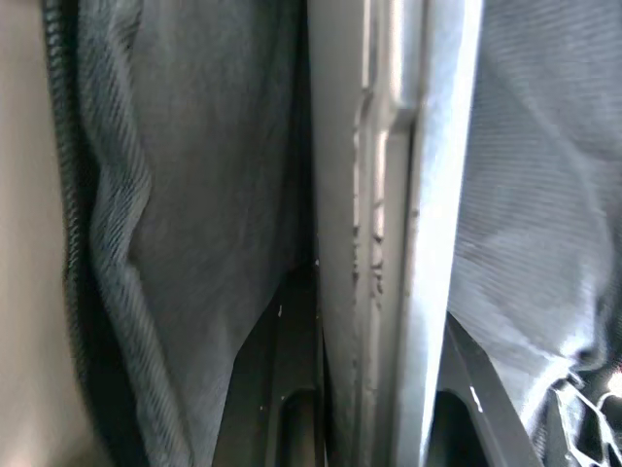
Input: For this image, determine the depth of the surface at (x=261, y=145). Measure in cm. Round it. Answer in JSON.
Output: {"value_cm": 8}
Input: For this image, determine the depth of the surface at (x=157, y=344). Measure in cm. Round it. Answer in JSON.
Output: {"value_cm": 8}
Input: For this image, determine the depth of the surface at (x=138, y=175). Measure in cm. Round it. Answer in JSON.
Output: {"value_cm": 7}
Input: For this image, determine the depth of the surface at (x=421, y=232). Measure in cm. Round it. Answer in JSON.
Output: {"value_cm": 5}
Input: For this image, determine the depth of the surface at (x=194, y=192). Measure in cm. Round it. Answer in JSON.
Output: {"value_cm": 7}
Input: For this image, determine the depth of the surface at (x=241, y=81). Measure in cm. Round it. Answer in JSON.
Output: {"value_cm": 7}
